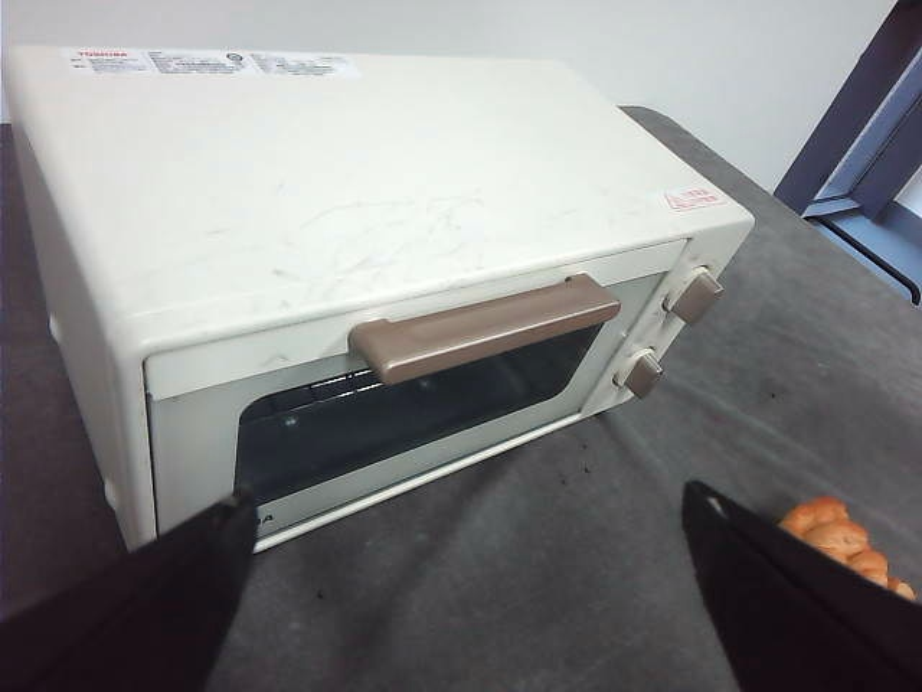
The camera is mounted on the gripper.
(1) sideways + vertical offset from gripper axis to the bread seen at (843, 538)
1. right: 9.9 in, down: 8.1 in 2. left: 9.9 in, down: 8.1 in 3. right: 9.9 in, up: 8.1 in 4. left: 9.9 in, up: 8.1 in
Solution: 1.
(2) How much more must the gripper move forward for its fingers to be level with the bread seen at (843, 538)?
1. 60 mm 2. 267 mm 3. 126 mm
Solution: 2.
